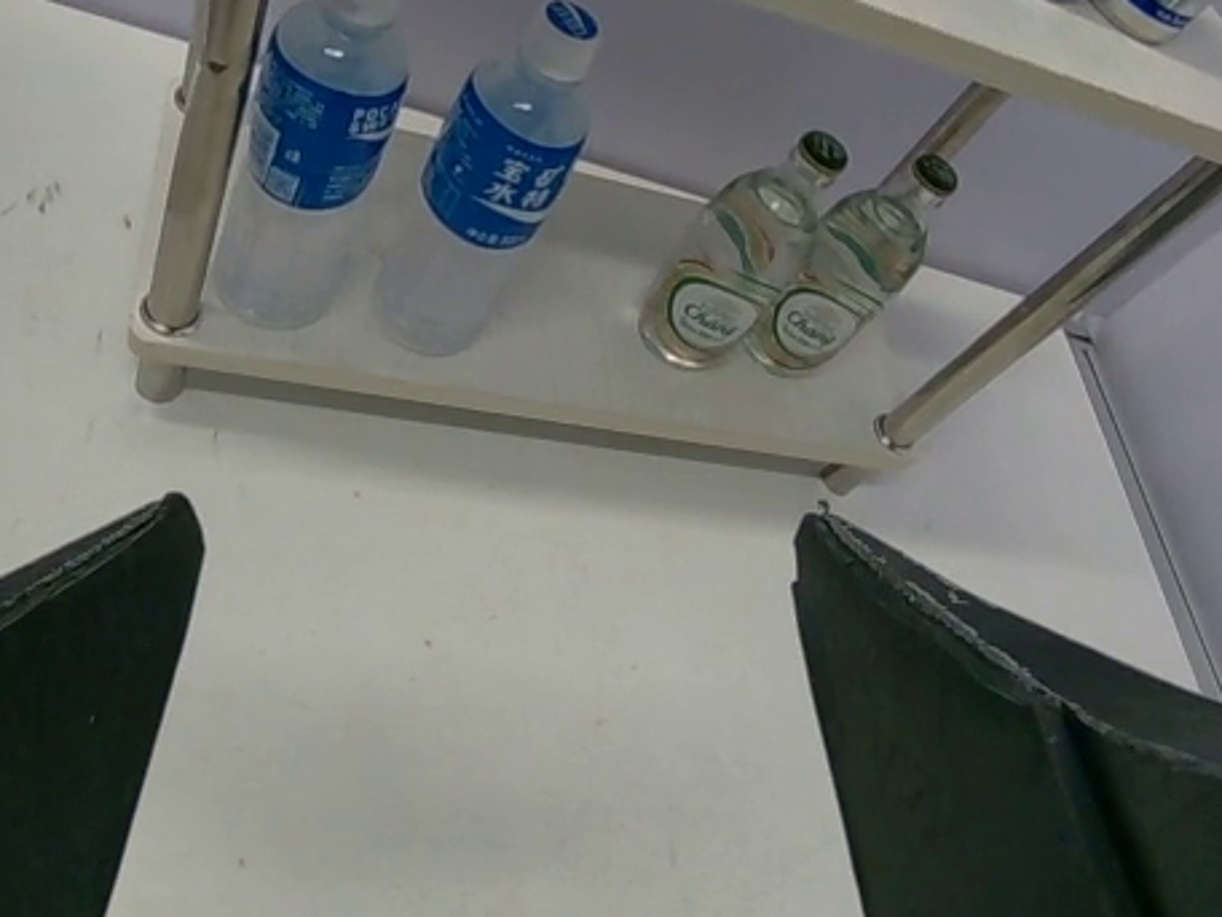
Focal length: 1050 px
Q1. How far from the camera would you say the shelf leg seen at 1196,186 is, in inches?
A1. Roughly 19.8in from the viewpoint.

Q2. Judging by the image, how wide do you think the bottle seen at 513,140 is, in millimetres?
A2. It measures about 61mm.

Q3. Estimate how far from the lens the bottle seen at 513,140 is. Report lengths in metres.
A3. It's 0.462m away.

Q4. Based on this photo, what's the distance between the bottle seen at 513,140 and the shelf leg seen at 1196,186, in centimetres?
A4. 33.2cm or so.

